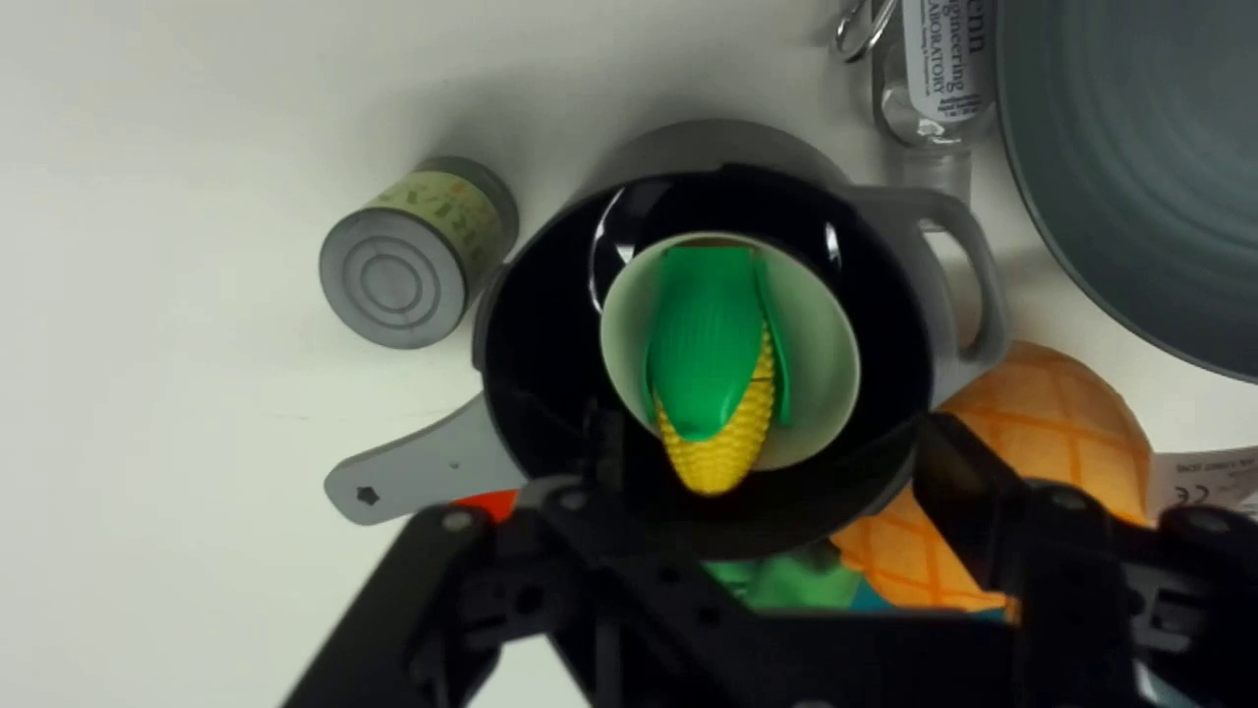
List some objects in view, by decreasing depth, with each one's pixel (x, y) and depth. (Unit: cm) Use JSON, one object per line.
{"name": "gray plate", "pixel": [1130, 127], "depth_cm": 22.5}
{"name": "clear plastic bottle", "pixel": [933, 85], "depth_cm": 21.0}
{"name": "tin can", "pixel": [402, 270], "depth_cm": 20.6}

